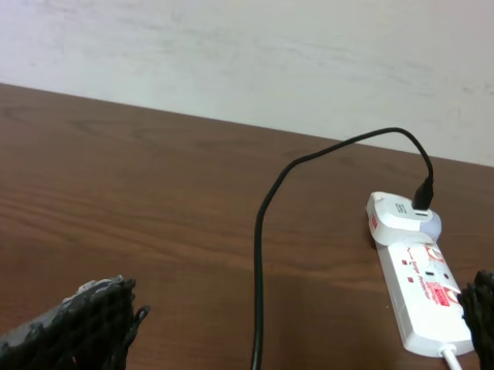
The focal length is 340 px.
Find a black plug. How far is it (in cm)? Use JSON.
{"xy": [423, 197], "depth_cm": 34.3}
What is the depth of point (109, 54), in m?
0.563
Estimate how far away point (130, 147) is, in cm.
48.4
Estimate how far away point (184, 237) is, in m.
0.339
